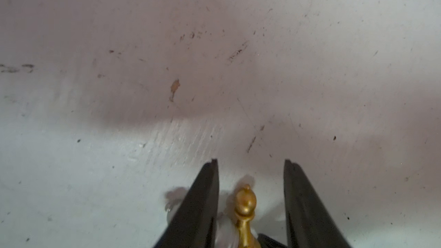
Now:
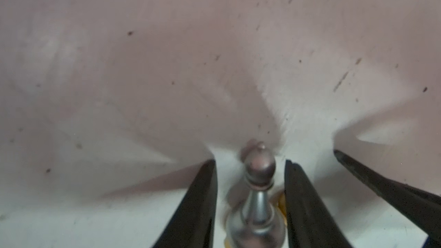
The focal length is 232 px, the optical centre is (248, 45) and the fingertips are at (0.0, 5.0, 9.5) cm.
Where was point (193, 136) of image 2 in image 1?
[135, 201]
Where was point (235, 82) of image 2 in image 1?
[161, 159]
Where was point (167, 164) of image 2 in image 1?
[117, 224]
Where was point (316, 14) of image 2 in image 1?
[216, 104]
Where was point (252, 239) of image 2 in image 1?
out of view
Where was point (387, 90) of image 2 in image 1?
[297, 144]
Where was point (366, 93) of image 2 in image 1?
[277, 149]
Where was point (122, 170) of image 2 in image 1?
[83, 232]
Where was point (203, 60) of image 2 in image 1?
[134, 149]
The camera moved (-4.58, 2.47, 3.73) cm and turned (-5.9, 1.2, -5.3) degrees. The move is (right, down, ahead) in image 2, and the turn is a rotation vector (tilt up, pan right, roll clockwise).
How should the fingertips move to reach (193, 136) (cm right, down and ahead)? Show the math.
In image 1: (135, 201)
Lens distortion: small
With the camera's turn undone = (135, 201) rotated by (5.9, -1.2, 5.3) degrees = (123, 159)
Parallax in x = 123 - 193 = -70 px
Pixels from centre = 123 - 248 = -125 px
Depth = (focal length * move right - pixels from centre * move ahead) / parallax = (232 * (-4.58) - (-125) * 3.73) / (-70) = (-1062.56 - (-466.25)) / (-70) = -596.31 / (-70) = 8.5 cm
Right of the camera ≈ -2.0 cm
Down from the camera ≈ 3.1 cm
From the fingertips = (right, down, depth) - fingertips = (-2.0, 3.1, 8.5) - (0.0, 5.0, 9.5) = (-2.0, -1.9, -1.0) cm
Would closing now pinch that exact spot? no
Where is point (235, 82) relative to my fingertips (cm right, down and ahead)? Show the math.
In image 1: (161, 159)
Lens distortion: small
With the camera's turn undone = (161, 159) rotated by (5.9, -1.2, 5.3) degrees = (150, 123)
Parallax in x = 150 - 235 = -85 px
Pixels from centre = 150 - 248 = -98 px
Depth = (focal length * move right - pixels from centre * move ahead) / parallax = (232 * (-4.58) - (-98) * 3.73) / (-85) = (-1062.56 - (-365.54)) / (-85) = -697.02 / (-85) = 8.2 cm
Right of the camera = (x - centre x) * depth / focal length = (235 - 248) * 8.2 / 232 = -0.5 cm
Down from the camera = (y - centre y) * depth / focal length = (82 - 45) * 8.2 / 232 = 1.3 cm
From the fingertips = (right, down, depth) - fingertips = (-0.5, 1.3, 8.2) - (0.0, 5.0, 9.5) = (-0.5, -3.7, -1.3) cm
Would closing now pinch that exact spot? no
